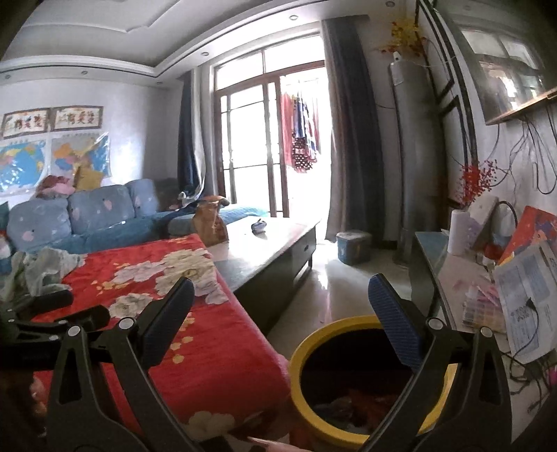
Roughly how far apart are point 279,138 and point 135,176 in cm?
227.5

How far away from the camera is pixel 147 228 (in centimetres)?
201.4

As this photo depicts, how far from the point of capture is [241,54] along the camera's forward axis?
7.785 ft

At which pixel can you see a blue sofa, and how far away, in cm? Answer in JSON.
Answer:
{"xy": [97, 215], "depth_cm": 193.9}

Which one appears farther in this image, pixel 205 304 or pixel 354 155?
pixel 354 155

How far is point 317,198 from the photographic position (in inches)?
114.66

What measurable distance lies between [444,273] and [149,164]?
12.391 feet

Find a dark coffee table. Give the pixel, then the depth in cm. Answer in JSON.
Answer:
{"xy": [271, 250], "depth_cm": 108.7}

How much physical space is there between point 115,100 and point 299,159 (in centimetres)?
311.0

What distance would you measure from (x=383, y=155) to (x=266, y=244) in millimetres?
1430

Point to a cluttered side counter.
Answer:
(463, 278)

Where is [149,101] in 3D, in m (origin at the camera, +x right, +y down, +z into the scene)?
(-2.209, -2.066, 2.765)

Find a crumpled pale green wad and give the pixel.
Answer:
(41, 271)

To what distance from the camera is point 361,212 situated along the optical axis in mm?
1934

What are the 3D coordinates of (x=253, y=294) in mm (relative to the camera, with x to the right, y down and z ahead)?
(-98, 291, 819)

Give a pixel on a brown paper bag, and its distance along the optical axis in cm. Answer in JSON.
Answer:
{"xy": [209, 222], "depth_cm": 118.9}

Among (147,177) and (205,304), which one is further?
(147,177)

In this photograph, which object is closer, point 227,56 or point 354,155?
point 354,155

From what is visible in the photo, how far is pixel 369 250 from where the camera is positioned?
5.869 feet

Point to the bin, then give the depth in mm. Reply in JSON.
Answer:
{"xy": [299, 351], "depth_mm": 297}

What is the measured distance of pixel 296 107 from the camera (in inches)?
106.33

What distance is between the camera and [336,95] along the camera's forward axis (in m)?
1.80

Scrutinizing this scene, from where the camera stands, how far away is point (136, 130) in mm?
2673
